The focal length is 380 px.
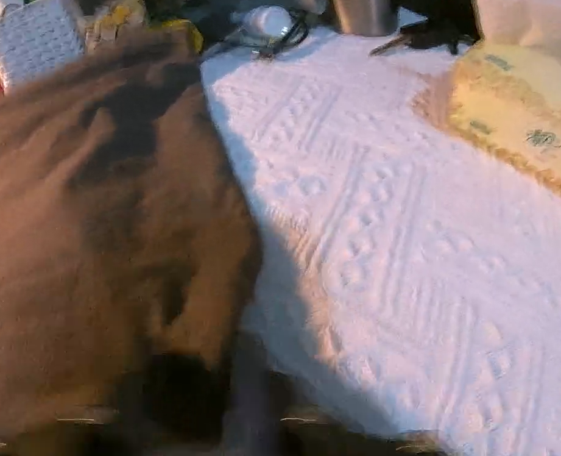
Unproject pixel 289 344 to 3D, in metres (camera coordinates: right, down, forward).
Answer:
(0.004, 0.040, 0.127)

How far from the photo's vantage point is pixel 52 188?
0.184 m

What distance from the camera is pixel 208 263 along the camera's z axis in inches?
5.81

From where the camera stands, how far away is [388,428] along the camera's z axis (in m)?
0.103

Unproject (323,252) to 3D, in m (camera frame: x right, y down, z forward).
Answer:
(0.018, 0.010, 0.154)

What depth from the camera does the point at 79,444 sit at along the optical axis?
64mm

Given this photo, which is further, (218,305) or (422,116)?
(422,116)

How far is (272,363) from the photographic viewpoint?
0.123 m

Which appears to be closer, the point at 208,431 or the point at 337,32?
the point at 208,431

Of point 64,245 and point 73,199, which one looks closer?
point 64,245

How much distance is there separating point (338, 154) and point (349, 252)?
0.068 m

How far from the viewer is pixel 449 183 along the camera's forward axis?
17.7 centimetres

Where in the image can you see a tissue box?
(549, 122)

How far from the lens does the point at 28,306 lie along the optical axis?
0.429 feet

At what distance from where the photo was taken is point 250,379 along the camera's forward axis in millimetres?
116

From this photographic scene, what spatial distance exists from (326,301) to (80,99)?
240mm

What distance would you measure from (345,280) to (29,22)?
346mm

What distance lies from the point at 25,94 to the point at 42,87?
0.060ft
